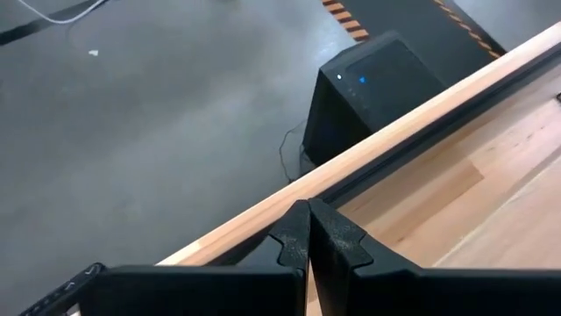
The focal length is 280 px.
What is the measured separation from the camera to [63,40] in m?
1.300

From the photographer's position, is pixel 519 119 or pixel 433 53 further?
pixel 433 53

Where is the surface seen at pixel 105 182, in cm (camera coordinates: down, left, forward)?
(8.3, 67.7, 107.8)

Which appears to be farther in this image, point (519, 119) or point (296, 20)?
point (296, 20)

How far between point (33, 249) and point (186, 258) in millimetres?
1113

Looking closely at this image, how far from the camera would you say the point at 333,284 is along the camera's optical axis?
0.246 ft

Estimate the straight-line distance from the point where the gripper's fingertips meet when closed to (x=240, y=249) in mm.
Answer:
156

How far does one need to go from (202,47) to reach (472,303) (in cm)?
143.0

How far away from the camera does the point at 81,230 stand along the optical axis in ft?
3.333

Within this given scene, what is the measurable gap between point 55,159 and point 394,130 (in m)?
1.298

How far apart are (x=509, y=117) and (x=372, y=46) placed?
17.75 inches

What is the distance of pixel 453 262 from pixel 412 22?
145.5 centimetres

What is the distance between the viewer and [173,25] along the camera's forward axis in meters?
1.344

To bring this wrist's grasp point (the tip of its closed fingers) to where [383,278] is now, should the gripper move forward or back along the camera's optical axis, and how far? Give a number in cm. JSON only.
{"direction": "back", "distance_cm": 6.3}

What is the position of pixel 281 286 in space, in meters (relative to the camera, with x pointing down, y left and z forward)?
(0.015, 0.000, 0.034)

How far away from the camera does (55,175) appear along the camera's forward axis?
1084mm

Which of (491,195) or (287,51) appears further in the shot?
(287,51)

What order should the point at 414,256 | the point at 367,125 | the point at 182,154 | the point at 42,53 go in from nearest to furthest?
1. the point at 414,256
2. the point at 367,125
3. the point at 182,154
4. the point at 42,53

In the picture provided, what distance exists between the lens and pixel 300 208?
9.2cm

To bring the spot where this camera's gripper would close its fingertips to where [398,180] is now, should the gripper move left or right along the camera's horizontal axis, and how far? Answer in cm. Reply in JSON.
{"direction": "right", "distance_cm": 10.5}

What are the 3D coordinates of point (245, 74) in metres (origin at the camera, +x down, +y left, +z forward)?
(-0.381, 0.162, 1.257)

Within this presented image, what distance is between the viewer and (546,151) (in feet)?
0.968

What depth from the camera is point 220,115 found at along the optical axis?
118.6 centimetres

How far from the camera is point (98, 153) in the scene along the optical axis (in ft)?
3.669

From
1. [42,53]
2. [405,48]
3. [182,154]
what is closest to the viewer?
[405,48]

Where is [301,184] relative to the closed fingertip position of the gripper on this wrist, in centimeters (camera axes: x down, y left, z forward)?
(0.4, -0.8, 16.1)

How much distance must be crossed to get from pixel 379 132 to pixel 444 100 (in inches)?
3.17
